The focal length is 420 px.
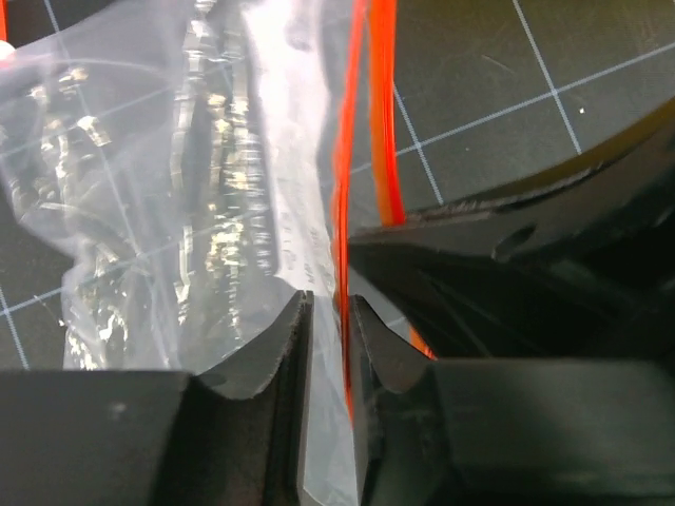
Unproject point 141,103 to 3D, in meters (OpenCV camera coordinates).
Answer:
(-0.142, -0.109, 0.296)

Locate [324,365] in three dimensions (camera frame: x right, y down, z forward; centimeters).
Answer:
(-1.0, 7.6, 28.5)

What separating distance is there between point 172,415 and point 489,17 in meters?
0.340

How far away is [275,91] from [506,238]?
0.820 feet

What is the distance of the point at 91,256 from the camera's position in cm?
29.2

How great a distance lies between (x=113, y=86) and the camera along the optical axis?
0.298 meters

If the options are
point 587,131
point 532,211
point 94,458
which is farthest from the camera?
point 587,131

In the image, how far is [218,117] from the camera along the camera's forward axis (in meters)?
0.294

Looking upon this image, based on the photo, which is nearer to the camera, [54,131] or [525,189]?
[525,189]

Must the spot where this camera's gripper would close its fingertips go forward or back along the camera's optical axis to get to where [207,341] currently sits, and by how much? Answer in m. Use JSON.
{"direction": "forward", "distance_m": 0.138}

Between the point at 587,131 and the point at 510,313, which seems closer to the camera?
the point at 510,313

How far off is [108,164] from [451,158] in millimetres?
245

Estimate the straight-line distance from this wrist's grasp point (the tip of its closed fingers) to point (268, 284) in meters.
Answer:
0.146

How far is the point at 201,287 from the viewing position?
0.289m

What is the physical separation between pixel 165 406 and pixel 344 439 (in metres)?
0.274

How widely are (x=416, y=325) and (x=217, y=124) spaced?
22.5cm

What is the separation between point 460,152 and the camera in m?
0.290

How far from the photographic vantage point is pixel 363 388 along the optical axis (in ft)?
0.301

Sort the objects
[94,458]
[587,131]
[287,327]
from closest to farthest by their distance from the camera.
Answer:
[94,458] → [287,327] → [587,131]

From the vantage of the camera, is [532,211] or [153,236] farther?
[153,236]

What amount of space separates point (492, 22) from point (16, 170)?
35.9cm

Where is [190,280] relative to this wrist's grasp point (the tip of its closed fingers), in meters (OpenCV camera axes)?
(-0.100, 0.000, 0.140)

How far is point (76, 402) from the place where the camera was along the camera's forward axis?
0.033 metres

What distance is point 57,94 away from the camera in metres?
0.298

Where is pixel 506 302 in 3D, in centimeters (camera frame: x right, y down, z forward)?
(4.0, 1.1, 9.8)

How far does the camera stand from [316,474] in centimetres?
28.2

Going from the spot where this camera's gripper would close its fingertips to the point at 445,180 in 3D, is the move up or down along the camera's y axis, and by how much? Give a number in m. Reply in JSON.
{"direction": "up", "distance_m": 0.070}
